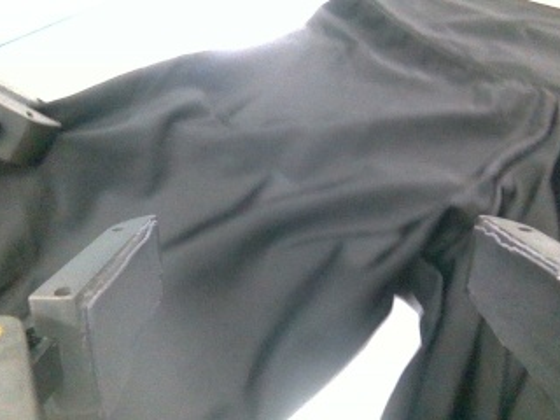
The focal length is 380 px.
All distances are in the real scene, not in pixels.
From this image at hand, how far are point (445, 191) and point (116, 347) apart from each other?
0.521 ft

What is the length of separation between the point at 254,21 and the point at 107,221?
19.7cm

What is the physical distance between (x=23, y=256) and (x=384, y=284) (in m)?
0.16

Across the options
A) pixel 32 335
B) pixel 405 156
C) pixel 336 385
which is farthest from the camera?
pixel 405 156

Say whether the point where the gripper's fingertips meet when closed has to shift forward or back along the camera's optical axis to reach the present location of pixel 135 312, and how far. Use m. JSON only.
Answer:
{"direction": "back", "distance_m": 0.035}

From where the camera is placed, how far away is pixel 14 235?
0.17m

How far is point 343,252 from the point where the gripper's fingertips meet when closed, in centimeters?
5.4

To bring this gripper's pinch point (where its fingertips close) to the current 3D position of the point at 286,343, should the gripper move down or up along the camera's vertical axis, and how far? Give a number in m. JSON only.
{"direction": "down", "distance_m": 0.043}

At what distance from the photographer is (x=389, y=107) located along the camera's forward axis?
22.0 centimetres

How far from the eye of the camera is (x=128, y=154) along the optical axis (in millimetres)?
204

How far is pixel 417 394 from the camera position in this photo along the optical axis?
0.412 ft

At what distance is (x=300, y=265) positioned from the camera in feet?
0.52

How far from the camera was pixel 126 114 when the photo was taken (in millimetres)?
225

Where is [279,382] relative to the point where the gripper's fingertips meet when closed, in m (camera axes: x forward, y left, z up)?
(0.019, 0.009, -0.053)

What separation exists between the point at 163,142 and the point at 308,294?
0.390 feet

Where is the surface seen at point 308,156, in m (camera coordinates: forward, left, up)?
(0.198, -0.015, 0.028)

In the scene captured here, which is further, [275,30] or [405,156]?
[275,30]

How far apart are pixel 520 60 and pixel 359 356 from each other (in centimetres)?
22.6

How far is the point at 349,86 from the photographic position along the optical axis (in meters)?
0.23

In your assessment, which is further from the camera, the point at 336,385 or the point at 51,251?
the point at 51,251

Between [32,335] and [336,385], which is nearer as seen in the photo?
[32,335]

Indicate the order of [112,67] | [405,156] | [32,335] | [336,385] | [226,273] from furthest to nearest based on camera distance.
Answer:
1. [112,67]
2. [405,156]
3. [226,273]
4. [336,385]
5. [32,335]

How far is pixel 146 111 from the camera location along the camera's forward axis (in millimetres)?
227

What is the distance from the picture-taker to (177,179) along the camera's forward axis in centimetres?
19.2

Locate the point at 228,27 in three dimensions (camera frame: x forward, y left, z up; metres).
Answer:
(0.286, 0.039, 0.138)

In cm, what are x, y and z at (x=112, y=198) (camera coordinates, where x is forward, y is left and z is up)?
(18.5, 8.2, 0.6)

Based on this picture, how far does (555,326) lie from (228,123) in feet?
0.60
